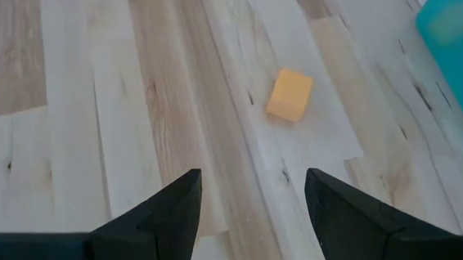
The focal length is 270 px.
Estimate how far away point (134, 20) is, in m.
0.270
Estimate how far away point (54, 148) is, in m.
0.224
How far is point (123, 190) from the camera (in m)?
0.214
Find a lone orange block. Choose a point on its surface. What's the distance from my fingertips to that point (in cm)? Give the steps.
Where the fingertips would meet: at (254, 181), depth ≈ 10.9 cm
Lone orange block: at (289, 93), depth ≈ 21.3 cm
Ahead = object depth - fingertip depth = 21.3 - 10.9 = 10.4 cm
Right of the fingertips ≈ 3.9 cm
Down from the fingertips ≈ -5.3 cm
Distance = sqrt(ahead^2 + right^2 + down^2) = sqrt(10.4^2 + 3.9^2 + (-5.3)^2) = 12.3 cm
